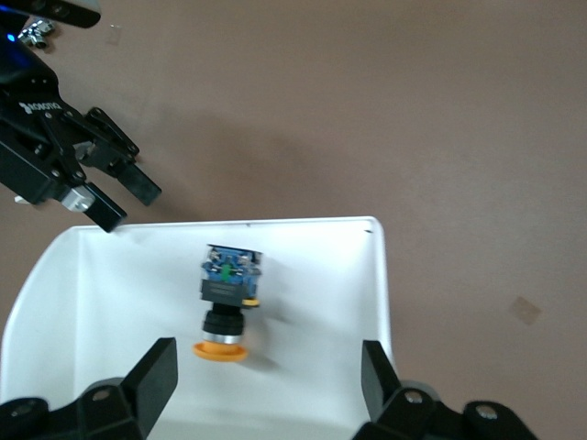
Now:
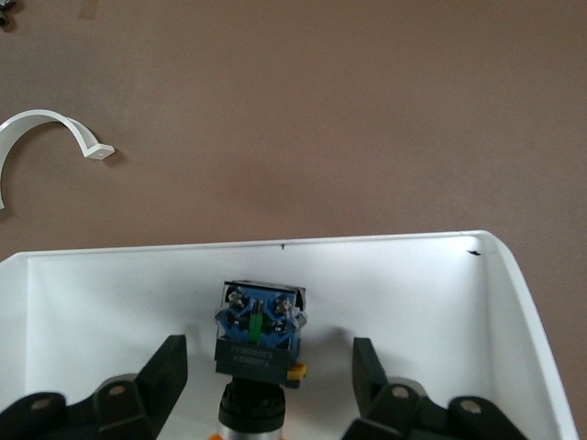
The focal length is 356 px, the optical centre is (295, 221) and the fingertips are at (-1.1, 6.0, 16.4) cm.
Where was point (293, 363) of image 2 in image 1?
[248, 298]
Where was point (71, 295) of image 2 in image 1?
[110, 257]
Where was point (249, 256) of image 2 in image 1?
[226, 230]
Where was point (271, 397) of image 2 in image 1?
[236, 315]
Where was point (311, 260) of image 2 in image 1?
[264, 235]
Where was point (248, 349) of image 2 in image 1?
[220, 284]
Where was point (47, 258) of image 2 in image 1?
[91, 230]
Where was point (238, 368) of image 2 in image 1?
[215, 296]
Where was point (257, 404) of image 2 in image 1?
[226, 318]
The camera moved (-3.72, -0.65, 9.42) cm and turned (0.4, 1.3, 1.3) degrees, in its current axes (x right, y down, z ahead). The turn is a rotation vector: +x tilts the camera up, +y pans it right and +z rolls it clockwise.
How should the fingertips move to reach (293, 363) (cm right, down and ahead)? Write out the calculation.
Same point in image 1: (248, 298)
Lens distortion: small
Corrected for the turn = (248, 298) rotated by (-0.4, -1.3, -1.3) degrees = (241, 302)
Disparity in y = 302 - 363 = -61 px
Pixels from centre = 302 - 221 = 81 px
Depth = (focal length * move down - pixels from centre * move ahead) / disparity = (356 * (-0.65) - 81 * 9.42) / (-61) = (-231.4 - 763.02) / (-61) = -994.42 / (-61) = 16.3 cm
Right of the camera = (x - centre x) * depth / focal length = (293 - 295) * 16.3 / 356 = -0.1 cm
Down from the camera = (y - centre y) * depth / focal length = (363 - 221) * 16.3 / 356 = 6.5 cm
Offset = (right, down, depth) - fingertips = (-0.1, 6.5, 16.3) - (-1.1, 6.0, 16.4) = (1.0, 0.5, -0.1) cm
If I closed now, would that point be between the fingertips? yes
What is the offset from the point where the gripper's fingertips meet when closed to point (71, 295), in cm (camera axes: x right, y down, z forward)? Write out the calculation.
Same point in image 1: (110, 257)
Lens distortion: small
Corrected for the turn = (110, 257) rotated by (-0.4, -1.3, -1.3) degrees = (100, 264)
Disparity in y = 264 - 295 = -31 px
Pixels from centre = 264 - 221 = 43 px
Depth = (focal length * move down - pixels from centre * move ahead) / disparity = (356 * (-0.65) - 43 * 9.42) / (-31) = (-231.4 - 405.06) / (-31) = -636.46 / (-31) = 20.5 cm
Right of the camera = (x - centre x) * depth / focal length = (71 - 295) * 20.5 / 356 = -12.9 cm
Down from the camera = (y - centre y) * depth / focal length = (295 - 221) * 20.5 / 356 = 4.3 cm
Offset = (right, down, depth) - fingertips = (-12.9, 4.3, 20.5) - (-1.1, 6.0, 16.4) = (-11.8, -1.7, 4.1) cm
If I closed now, would that point be between the fingertips? no
